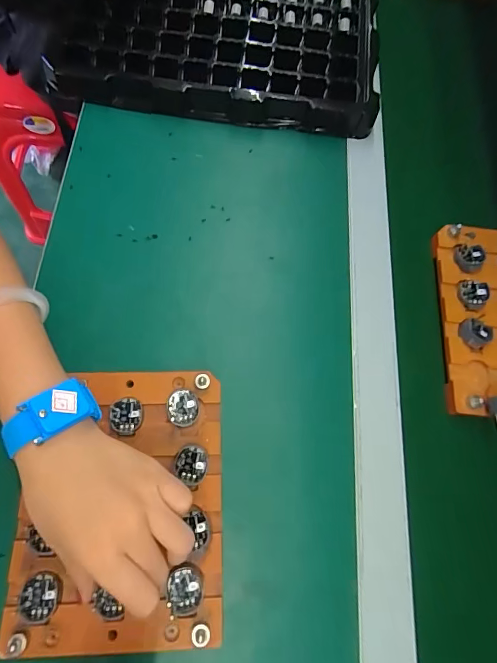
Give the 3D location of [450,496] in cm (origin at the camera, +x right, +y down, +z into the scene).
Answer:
(21.3, 17.1, 45.3)

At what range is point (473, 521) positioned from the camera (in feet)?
1.44

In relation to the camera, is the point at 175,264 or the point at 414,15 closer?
the point at 175,264

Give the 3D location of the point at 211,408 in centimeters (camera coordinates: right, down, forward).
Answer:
(-3.1, 6.1, 34.3)

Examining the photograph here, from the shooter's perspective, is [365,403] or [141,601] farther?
[365,403]

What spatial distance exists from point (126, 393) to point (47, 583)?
13.8cm

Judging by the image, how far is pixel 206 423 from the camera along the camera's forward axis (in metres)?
0.34

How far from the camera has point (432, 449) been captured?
0.47 meters

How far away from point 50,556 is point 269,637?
0.553 ft

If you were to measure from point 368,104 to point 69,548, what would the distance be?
46.7cm

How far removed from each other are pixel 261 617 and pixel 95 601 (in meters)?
0.12

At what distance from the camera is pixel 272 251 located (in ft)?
1.31

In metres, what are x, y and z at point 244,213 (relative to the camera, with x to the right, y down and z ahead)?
(-0.005, -0.123, 0.411)

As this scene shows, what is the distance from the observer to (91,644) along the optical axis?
0.957 feet

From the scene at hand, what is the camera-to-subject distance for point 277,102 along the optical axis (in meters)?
0.42

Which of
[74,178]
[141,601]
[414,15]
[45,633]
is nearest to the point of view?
[141,601]

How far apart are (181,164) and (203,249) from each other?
0.335 feet

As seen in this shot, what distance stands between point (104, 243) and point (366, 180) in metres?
0.29

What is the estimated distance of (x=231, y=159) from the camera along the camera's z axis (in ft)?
1.41

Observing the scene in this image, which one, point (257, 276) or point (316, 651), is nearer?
point (316, 651)

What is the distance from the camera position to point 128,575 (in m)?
0.25

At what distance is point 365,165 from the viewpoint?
44.7 centimetres

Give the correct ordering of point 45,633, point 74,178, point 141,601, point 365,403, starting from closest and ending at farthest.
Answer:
1. point 141,601
2. point 45,633
3. point 365,403
4. point 74,178
